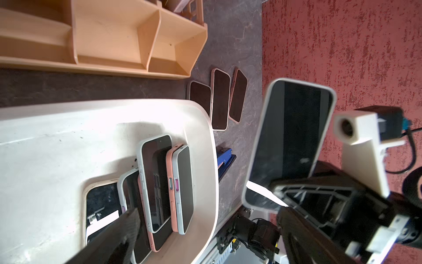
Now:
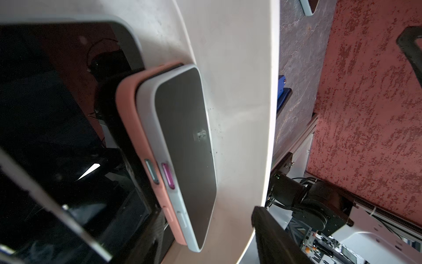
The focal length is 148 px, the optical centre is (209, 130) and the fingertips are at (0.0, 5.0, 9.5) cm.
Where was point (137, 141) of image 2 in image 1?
[168, 170]
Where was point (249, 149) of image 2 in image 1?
[208, 181]
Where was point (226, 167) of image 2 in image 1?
[198, 193]
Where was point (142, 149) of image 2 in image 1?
[169, 173]
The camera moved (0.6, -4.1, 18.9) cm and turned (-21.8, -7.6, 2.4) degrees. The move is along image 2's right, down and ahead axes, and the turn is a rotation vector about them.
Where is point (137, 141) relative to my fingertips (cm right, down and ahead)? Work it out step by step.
Same point in image 1: (168, 170)
Lens distortion: small
Without the rotation = (168, 170) rotated by (21.8, 7.6, -2.4) degrees = (190, 114)
Parallax in x = 190 - 137 = 53 px
Pixels from centre = 190 - 209 = -19 px
Depth = (focal length * move right - pixels from centre * move ahead) / parallax = (148 * 0.6 - (-19) * 18.9) / 53 = (88.8 - (-359.1)) / 53 = 447.9 / 53 = 8.5 cm
Right of the camera = (x - centre x) * depth / focal length = (137 - 209) * 8.5 / 148 = -4.1 cm
Down from the camera = (y - centre y) * depth / focal length = (141 - 130) * 8.5 / 148 = 0.6 cm
From the fingertips = (right, down, depth) - fingertips = (-4.1, 0.6, 8.5) - (0.0, 5.0, 9.5) = (-4.1, -4.4, -1.0) cm
Would the fingertips close on that exact spot? no
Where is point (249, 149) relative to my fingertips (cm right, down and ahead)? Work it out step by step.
Same point in image 1: (208, 181)
Lens distortion: small, but non-square pixels can throw off triangulation
Depth: about 14.0 cm
Right of the camera: about 3.7 cm
Down from the camera: about 1.6 cm
From the fingertips = (right, down, depth) - fingertips = (3.7, 1.6, 14.0) - (0.0, 5.0, 9.5) = (3.7, -3.4, 4.5) cm
Would the fingertips close on that exact spot? no
